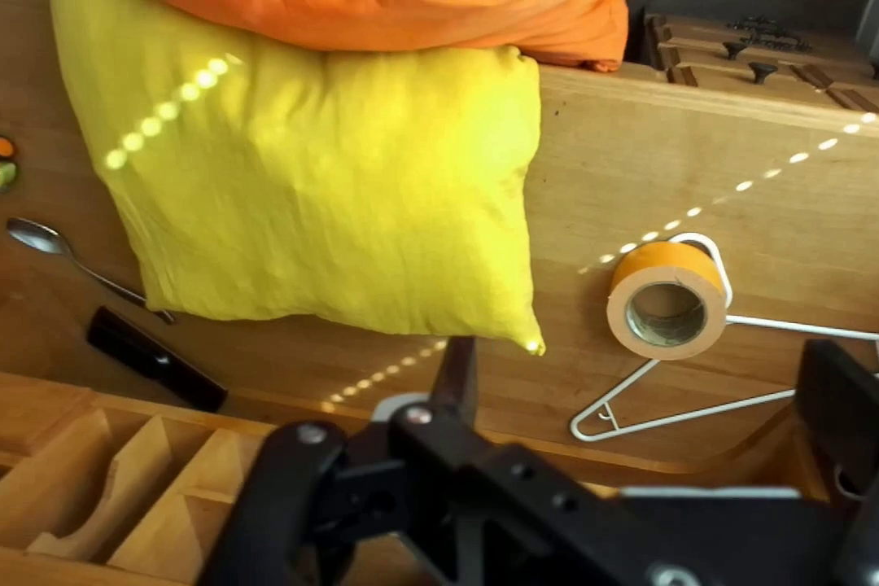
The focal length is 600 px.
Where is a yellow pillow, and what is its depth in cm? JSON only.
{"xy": [312, 172], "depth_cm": 47.9}
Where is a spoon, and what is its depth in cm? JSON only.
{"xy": [31, 233], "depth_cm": 71.4}
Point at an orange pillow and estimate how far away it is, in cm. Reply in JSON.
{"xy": [566, 31], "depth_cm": 54.4}
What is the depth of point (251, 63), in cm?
49.3
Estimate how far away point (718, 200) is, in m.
0.588
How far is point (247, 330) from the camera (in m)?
0.762
